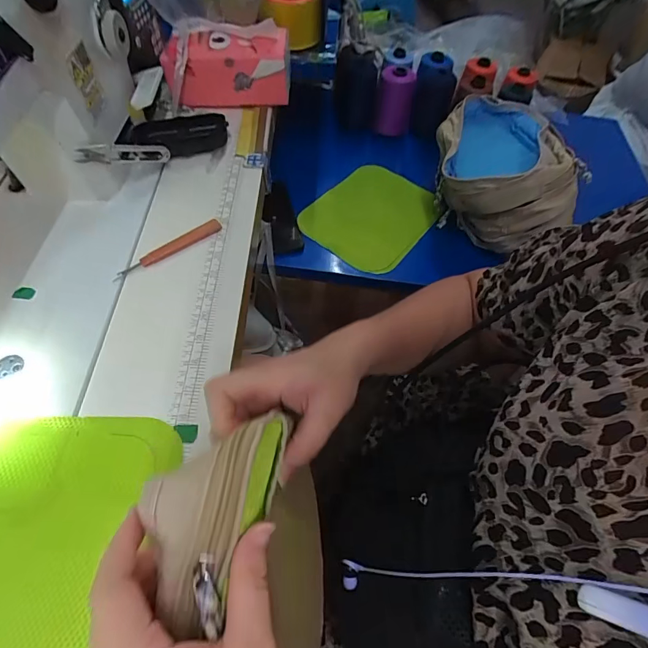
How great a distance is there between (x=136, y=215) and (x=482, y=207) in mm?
474

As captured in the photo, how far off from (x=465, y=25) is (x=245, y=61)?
0.913 m

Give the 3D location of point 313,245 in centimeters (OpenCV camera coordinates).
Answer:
(-1.6, -12.6, 65.6)

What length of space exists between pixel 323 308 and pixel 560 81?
7.160 feet

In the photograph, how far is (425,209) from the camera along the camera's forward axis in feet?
2.426

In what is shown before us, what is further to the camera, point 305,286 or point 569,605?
point 305,286

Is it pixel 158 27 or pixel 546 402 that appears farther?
pixel 158 27

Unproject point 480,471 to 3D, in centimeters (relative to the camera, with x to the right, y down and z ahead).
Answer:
(11.5, 10.8, 29.8)

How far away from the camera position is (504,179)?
0.561m

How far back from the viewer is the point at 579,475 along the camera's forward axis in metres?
0.237

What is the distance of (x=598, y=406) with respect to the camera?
23.6cm

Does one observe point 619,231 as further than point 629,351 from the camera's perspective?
Yes

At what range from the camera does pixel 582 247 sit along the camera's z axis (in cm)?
31.0

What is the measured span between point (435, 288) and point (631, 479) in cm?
23.8

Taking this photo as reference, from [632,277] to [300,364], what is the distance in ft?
0.722

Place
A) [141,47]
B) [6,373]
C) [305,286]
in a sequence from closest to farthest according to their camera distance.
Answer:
[6,373], [141,47], [305,286]

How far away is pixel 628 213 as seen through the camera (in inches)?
11.39

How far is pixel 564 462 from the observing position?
0.801 ft

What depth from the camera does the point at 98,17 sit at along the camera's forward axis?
1.329ft

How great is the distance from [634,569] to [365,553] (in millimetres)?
194

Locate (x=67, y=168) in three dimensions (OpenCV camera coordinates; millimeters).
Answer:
(-268, -162, 424)

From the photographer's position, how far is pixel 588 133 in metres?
0.997

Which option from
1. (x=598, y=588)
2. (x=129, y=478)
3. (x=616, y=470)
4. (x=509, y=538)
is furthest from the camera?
(x=129, y=478)
